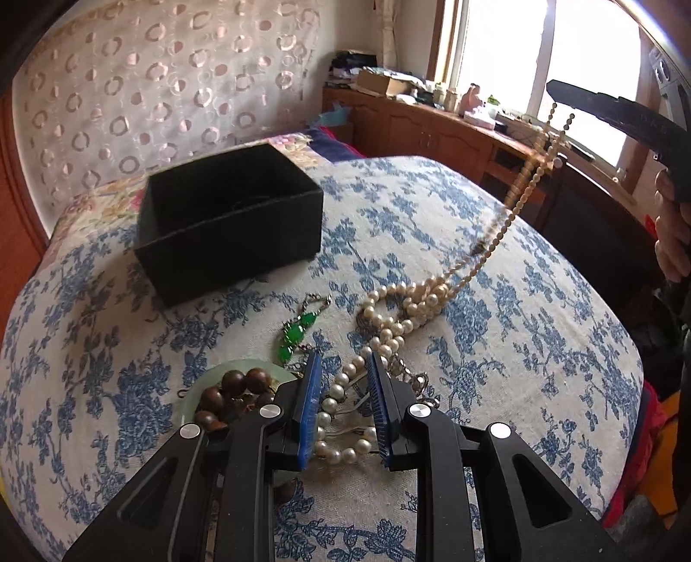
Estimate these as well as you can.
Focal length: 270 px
1. If you measured straight from the box at pixel 229,221 to the spot at pixel 198,136 with a ruler, what would you get? Answer in mm. Leave out the unit.
2005
2. What's the camera depth reading for the box at pixel 229,221? Answer in mm. Leave out the unit.
143
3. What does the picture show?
A gripper faces a tangle of bead jewellery and an open box on a floral cloth, while another gripper at the right lifts a string of beads.
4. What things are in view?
Open box, bead jewellery, patterned cloth, grippers, cabinets, window
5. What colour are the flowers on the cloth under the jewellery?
Blue
6. Which is closest to the camera between the spot at pixel 282,500 and the spot at pixel 503,245?
spot at pixel 282,500
